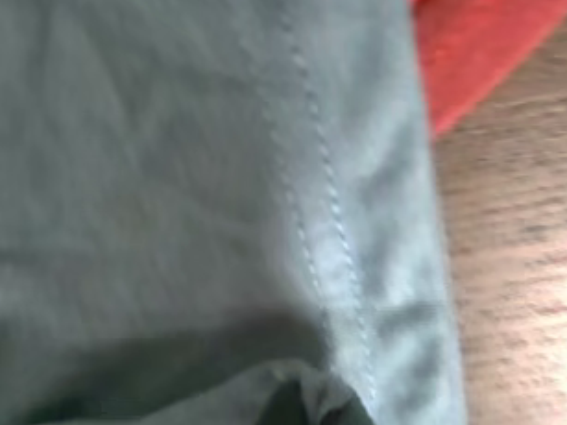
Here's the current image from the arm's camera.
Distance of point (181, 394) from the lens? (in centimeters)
10.9 cm
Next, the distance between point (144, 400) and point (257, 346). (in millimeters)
24 mm
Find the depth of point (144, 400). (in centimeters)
11.0 cm
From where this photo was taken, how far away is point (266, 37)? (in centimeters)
8.2 cm
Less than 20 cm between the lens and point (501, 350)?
yes
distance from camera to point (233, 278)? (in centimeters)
9.9 cm
